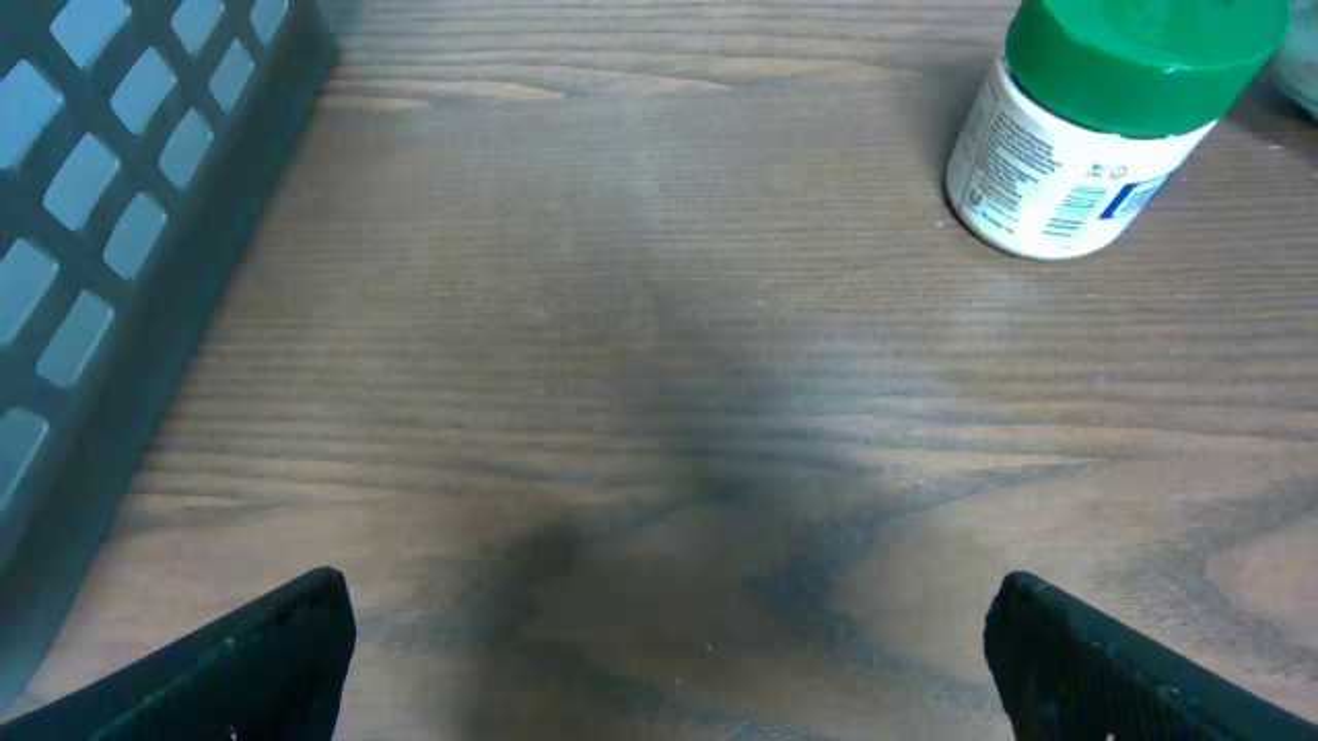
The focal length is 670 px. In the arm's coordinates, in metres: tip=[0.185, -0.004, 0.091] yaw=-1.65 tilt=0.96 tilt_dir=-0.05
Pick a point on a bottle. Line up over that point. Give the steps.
Bottle: at (1119, 75)
Where the gripper would land: (672, 673)
Offset right in the image: about 0.121 m
Offset up in the image: about 0.140 m
Image right, in the arm's axes = (cos(yaw), sin(yaw)) = (cos(-1.65), sin(-1.65)) = (-0.079, -0.997)
Image up, in the arm's axes = (-sin(yaw), cos(yaw)) = (0.997, -0.079)
Move = offset right * image right + offset up * image up = 0.121 * (-0.079, -0.997) + 0.140 * (0.997, -0.079) = (0.130, -0.132) m
New position = tip + move = (0.185, -0.004) + (0.130, -0.132) = (0.315, -0.136) m
Length of the move = sqrt(0.130^2 + (-0.132)^2) = 0.185 m
Already lined up (within 0.02 m)? 0.185 >= 0.02, so no
